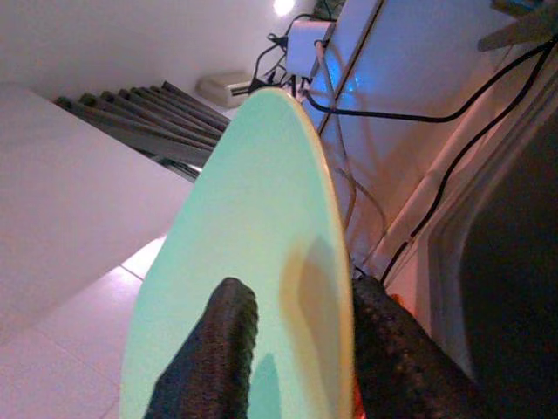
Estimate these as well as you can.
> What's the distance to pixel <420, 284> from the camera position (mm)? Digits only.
374
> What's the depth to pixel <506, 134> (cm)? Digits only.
36.6
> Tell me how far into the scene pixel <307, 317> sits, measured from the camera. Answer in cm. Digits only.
10.9
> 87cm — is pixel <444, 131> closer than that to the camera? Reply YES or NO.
YES
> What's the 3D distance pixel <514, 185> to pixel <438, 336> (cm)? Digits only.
18.7
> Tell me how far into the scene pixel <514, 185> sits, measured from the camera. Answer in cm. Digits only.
35.5
